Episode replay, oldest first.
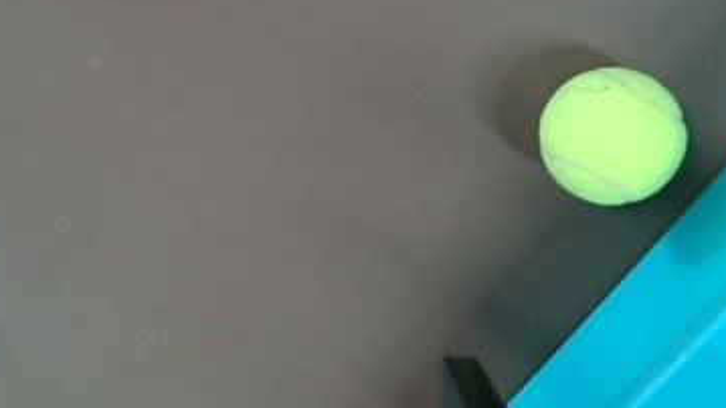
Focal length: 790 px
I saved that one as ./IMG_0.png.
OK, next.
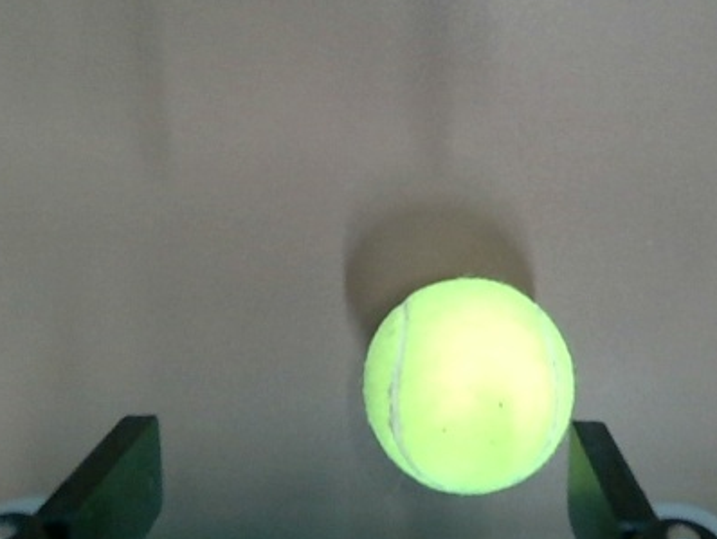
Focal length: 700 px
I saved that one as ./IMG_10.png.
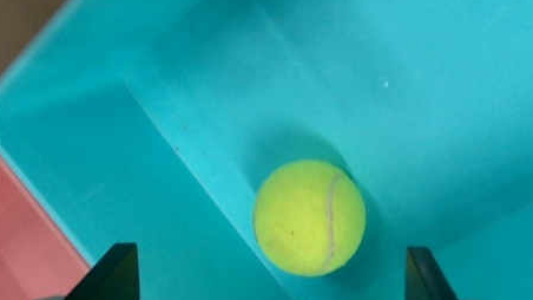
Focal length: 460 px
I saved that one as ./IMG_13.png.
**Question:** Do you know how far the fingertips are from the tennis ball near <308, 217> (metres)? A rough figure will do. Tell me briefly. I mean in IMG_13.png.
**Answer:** Estimated at 0.08 m.

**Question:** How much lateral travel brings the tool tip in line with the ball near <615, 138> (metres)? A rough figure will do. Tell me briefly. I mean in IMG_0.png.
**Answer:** 0.18 m to the right, approximately.

